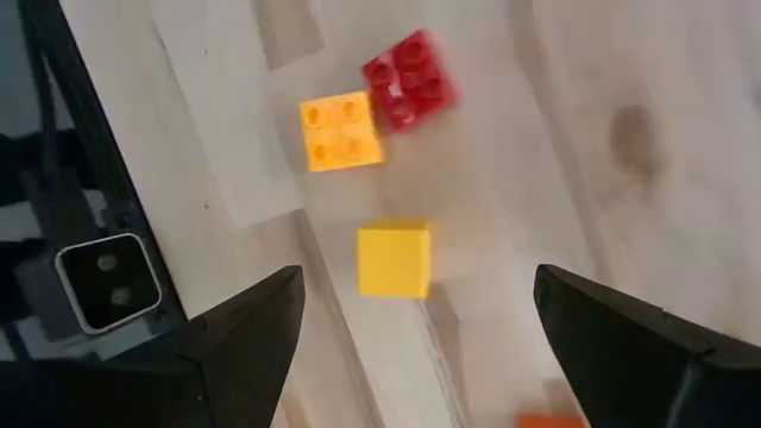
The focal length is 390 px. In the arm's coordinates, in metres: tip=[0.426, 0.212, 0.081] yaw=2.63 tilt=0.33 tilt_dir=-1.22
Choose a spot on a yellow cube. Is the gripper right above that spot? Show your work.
Yellow cube: at (392, 262)
Spot straight below the gripper: (451, 227)
Offset right in the picture ~ -0.022 m
Offset up in the picture ~ -0.011 m
Picture right, in the arm's axes = (cos(yaw), sin(yaw)) = (cos(2.63), sin(2.63)) = (-0.872, 0.490)
Picture up, in the arm's axes = (-sin(yaw), cos(yaw)) = (-0.490, -0.872)
Move = offset right * picture right + offset up * picture up = -0.022 * (-0.872, 0.490) + (-0.011) * (-0.490, -0.872) = (0.025, -0.001) m
Goal = tip + move = (0.426, 0.212) + (0.025, -0.001) = (0.451, 0.211) m
Distance to move = sqrt(0.025**2 + (-0.001)**2) = 0.025 m
Lined up (within 0.02 m)? 0.025 >= 0.02, so no
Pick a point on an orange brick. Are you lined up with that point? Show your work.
Orange brick: at (341, 132)
Spot straight below the gripper: (451, 227)
Offset right in the picture ~ -0.048 m
Offset up in the picture ~ 0.044 m
Picture right, in the arm's axes = (cos(yaw), sin(yaw)) = (cos(2.63), sin(2.63)) = (-0.872, 0.490)
Picture up, in the arm's axes = (-sin(yaw), cos(yaw)) = (-0.490, -0.872)
Move = offset right * picture right + offset up * picture up = -0.048 * (-0.872, 0.490) + 0.044 * (-0.490, -0.872) = (0.020, -0.062) m
Goal = tip + move = (0.426, 0.212) + (0.020, -0.062) = (0.446, 0.150) m
Distance to move = sqrt(0.020**2 + (-0.062)**2) = 0.065 m
Lined up (within 0.02 m)? 0.065 >= 0.02, so no
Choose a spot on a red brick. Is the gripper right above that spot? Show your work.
Red brick: at (410, 79)
Spot straight below the gripper: (451, 227)
Offset right in the picture ~ -0.017 m
Offset up in the picture ~ 0.066 m
Picture right, in the arm's axes = (cos(yaw), sin(yaw)) = (cos(2.63), sin(2.63)) = (-0.872, 0.490)
Picture up, in the arm's axes = (-sin(yaw), cos(yaw)) = (-0.490, -0.872)
Move = offset right * picture right + offset up * picture up = -0.017 * (-0.872, 0.490) + 0.066 * (-0.490, -0.872) = (-0.018, -0.066) m
Goal = tip + move = (0.426, 0.212) + (-0.018, -0.066) = (0.408, 0.146) m
Distance to move = sqrt((-0.018)**2 + (-0.066)**2) = 0.068 m
Lined up (within 0.02 m)? 0.068 >= 0.02, so no
